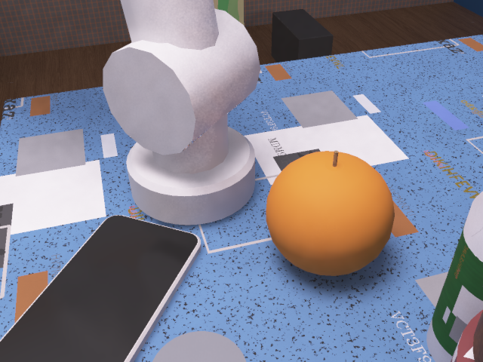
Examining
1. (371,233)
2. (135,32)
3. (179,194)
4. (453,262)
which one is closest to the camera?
(453,262)

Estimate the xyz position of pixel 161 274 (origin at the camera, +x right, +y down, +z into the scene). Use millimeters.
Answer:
(-51, 60, 325)

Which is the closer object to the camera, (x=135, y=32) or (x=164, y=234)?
(x=135, y=32)

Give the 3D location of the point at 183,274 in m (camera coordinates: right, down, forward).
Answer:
(-0.038, 0.060, 0.328)

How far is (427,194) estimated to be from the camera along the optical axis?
1.311 feet

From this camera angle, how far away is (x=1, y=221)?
380 millimetres

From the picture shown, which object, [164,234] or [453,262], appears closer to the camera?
[453,262]

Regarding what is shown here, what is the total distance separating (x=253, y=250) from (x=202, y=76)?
12.4 centimetres

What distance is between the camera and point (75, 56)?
278.7 cm

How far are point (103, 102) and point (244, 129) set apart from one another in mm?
155

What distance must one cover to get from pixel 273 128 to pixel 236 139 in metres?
0.087

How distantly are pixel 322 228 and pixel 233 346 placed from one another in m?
0.139

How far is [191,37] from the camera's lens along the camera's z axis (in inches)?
12.24

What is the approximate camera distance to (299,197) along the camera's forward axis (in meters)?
0.296

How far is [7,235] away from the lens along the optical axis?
0.367 metres

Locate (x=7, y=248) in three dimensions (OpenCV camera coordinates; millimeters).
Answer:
(-164, 47, 357)

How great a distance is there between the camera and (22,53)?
282.5 centimetres

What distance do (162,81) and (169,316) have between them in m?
0.142

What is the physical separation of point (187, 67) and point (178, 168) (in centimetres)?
8.4

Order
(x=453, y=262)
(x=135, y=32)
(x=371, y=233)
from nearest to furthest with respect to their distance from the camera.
1. (x=453, y=262)
2. (x=371, y=233)
3. (x=135, y=32)

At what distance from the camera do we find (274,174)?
42.2 cm

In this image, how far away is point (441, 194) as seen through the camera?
39.9 cm

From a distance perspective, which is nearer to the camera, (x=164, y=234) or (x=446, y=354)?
(x=446, y=354)
